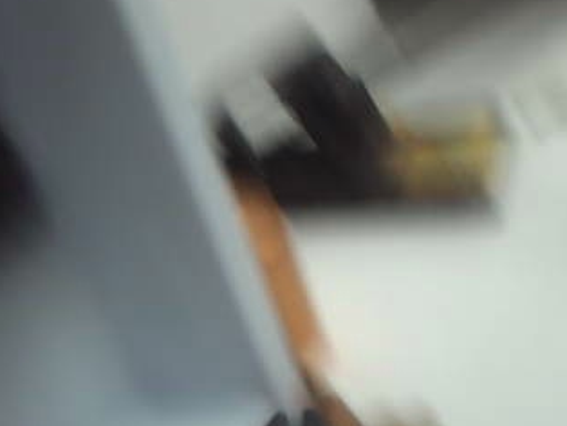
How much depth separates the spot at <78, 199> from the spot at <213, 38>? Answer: 28.7cm.
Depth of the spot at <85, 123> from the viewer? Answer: 23.2cm.
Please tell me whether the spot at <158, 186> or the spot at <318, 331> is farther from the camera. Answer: The spot at <318, 331>.
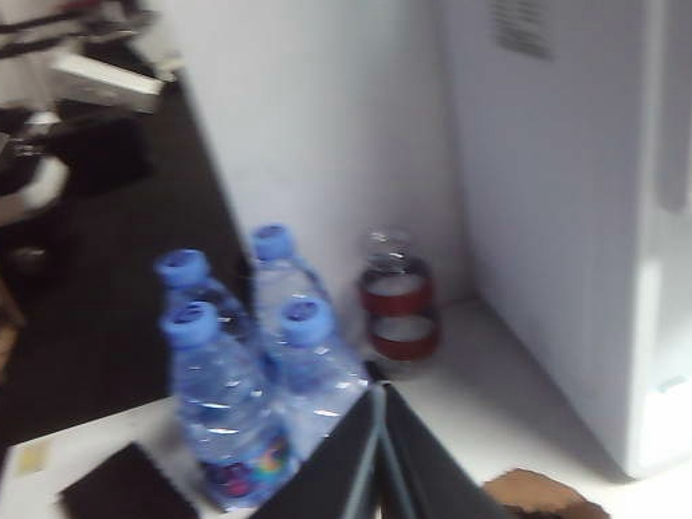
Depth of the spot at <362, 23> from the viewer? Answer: 46.9cm.
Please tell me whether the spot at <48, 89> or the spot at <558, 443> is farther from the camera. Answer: The spot at <48, 89>.
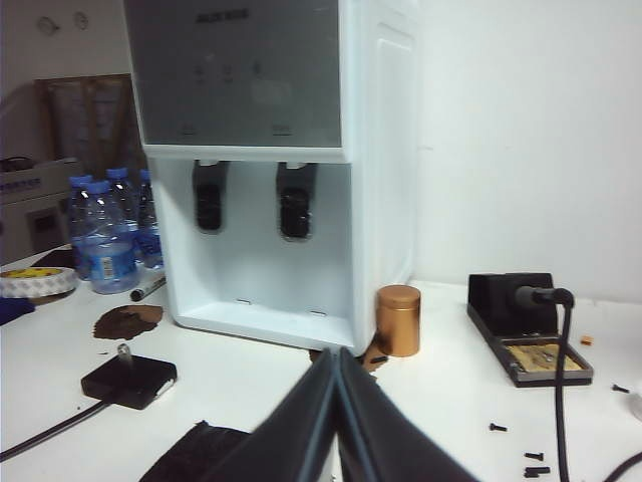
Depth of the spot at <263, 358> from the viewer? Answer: 48.3cm.
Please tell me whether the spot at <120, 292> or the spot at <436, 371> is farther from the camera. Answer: The spot at <120, 292>.
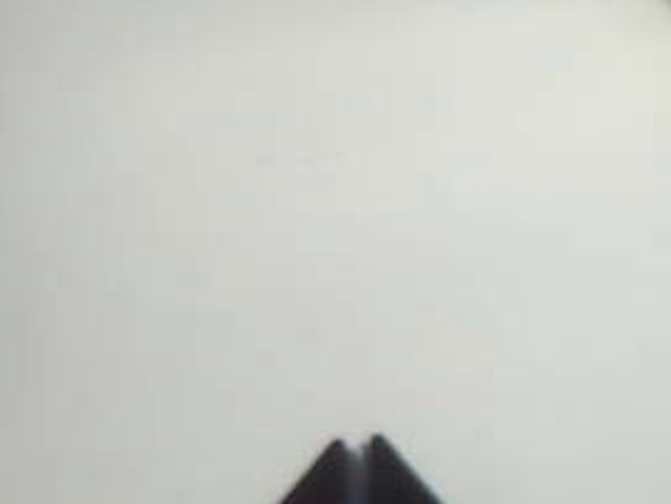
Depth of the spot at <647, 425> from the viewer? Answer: 23.0cm.
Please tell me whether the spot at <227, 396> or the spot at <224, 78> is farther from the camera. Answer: The spot at <224, 78>.
